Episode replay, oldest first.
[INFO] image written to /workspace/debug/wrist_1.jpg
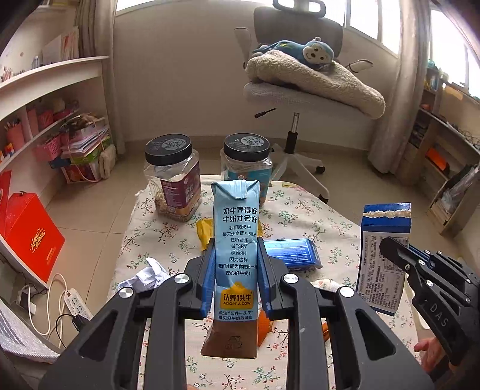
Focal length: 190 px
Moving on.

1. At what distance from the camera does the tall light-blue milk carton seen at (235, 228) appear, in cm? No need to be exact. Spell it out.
Eleven centimetres.
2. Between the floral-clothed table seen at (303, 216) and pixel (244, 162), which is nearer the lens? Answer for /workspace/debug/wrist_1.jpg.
Pixel (244, 162).
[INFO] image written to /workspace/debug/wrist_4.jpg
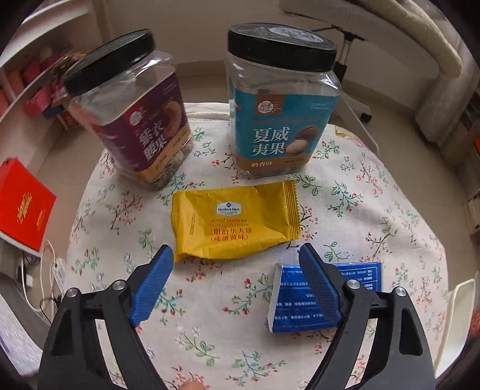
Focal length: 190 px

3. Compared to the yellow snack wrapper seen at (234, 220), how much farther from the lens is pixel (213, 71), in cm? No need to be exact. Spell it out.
Sixty-nine centimetres.
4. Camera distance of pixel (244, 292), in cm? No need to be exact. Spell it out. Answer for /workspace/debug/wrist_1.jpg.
Ten centimetres.
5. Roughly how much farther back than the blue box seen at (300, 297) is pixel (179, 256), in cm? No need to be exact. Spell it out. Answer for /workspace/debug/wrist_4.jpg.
Four centimetres.
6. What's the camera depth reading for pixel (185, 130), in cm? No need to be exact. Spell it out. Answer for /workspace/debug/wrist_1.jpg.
One hundred seventeen centimetres.
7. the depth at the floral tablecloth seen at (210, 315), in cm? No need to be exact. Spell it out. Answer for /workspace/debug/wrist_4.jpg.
Fifteen centimetres.
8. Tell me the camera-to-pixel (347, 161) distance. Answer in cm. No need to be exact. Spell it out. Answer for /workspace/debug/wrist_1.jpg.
One hundred thirty centimetres.
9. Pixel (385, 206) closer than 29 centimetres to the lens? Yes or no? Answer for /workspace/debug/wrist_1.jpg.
Yes.
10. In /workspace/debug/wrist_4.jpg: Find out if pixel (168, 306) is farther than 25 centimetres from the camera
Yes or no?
No.
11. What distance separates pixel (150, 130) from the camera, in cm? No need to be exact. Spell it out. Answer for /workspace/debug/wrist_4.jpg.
Fifteen centimetres.
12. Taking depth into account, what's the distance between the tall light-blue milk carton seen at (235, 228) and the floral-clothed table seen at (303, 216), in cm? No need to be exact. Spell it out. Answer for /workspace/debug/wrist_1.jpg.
Thirty-five centimetres.
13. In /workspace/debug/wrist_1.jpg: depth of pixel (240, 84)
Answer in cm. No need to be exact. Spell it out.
One hundred centimetres.
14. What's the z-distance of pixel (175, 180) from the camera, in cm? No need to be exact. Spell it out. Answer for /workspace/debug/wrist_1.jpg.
Thirty-two centimetres.
